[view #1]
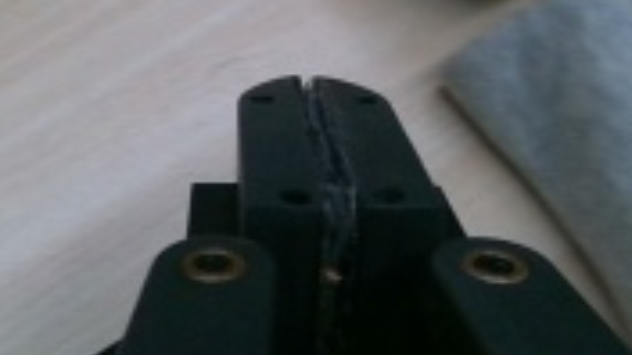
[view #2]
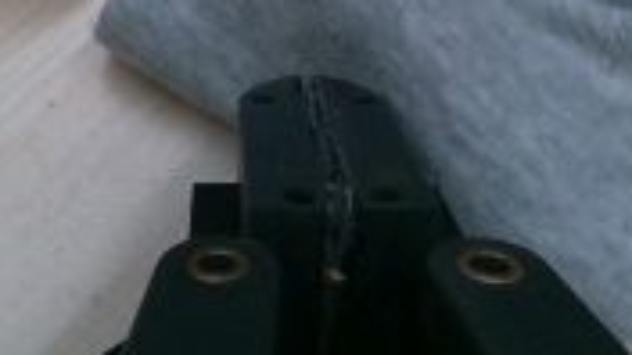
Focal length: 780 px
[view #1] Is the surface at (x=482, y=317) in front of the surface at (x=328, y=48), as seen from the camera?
Yes.
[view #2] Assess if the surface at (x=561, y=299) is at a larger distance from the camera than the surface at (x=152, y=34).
No.
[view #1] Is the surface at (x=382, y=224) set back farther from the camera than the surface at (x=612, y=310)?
No.
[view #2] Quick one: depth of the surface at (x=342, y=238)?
8.1cm.
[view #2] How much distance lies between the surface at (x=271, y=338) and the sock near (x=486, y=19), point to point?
7.4cm.
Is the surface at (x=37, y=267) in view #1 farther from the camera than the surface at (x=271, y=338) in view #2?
Yes.
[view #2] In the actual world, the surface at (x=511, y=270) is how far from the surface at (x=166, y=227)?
5.6cm.
